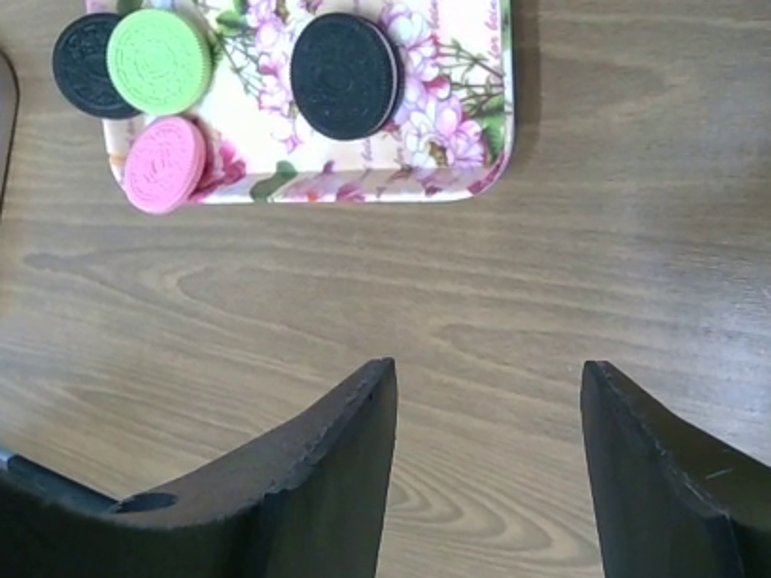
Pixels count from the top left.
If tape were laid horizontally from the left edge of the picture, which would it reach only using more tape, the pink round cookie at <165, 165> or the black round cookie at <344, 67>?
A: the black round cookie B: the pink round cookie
A
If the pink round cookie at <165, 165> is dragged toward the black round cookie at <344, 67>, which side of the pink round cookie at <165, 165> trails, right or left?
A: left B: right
A
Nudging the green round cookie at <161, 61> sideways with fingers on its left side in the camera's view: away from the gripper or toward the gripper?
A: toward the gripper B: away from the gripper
A
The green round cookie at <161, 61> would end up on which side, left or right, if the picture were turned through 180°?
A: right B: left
A
